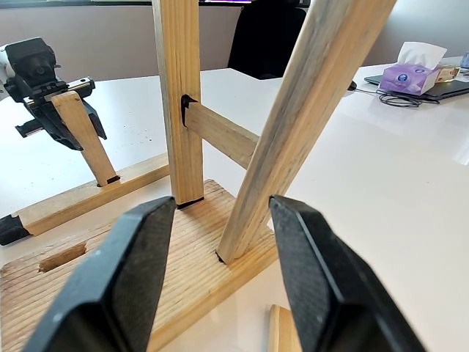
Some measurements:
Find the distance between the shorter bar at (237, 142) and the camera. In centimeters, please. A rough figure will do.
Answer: 16 cm.
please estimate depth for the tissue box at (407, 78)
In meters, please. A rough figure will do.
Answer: 0.61 m.
